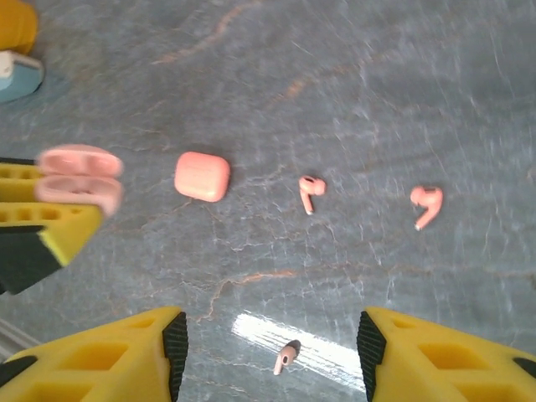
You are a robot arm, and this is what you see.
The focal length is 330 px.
The off-center distance of the held case near 79,176 from the gripper centerline is 12.6 cm left.
Horizontally, the closed case near 202,176 is offset from the gripper to the left.
Along where the gripper points, the separation between its tips and the closed case near 202,176 is 22.5 cm.
The approach-axis offset between the TCP and the held case near 79,176 is 12.9 cm.
